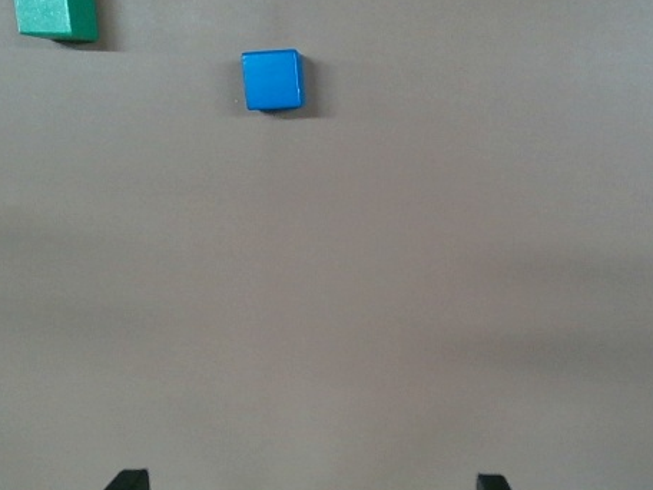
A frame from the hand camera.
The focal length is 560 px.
the deep-blue cube measured width: 52 mm
